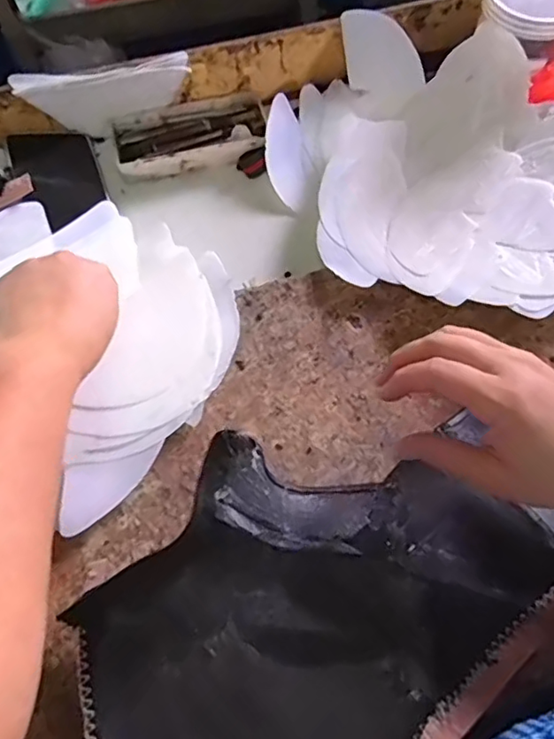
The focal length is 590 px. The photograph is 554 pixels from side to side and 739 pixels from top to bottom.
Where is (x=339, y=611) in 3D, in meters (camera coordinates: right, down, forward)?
(0.035, 0.134, 0.347)

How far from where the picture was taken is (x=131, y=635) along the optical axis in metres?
0.34

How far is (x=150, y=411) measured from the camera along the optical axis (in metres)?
0.41

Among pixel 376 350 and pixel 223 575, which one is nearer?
pixel 223 575

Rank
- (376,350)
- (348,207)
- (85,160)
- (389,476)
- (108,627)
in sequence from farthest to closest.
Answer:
(85,160) → (348,207) → (376,350) → (389,476) → (108,627)

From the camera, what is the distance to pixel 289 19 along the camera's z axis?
1657 mm

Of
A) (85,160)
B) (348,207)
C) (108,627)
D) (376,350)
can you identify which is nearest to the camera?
(108,627)

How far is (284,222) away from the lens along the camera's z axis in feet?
1.70

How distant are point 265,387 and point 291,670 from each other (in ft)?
0.57

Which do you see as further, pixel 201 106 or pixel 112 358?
pixel 201 106

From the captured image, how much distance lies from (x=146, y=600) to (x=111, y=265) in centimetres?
25.3

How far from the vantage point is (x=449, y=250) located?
0.45 m

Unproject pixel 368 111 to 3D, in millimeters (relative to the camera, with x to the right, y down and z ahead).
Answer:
(87, -244, 527)

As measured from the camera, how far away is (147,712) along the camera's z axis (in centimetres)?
33.8

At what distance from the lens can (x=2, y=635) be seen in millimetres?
235

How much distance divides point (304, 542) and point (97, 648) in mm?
126

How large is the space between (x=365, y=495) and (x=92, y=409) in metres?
0.19

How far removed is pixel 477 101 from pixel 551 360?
24.4cm

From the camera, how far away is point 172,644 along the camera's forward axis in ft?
1.12

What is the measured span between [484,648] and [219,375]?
0.23 m

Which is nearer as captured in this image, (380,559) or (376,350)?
(380,559)

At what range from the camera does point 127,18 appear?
1678mm

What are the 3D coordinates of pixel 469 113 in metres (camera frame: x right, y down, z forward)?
(0.173, -0.230, 0.499)
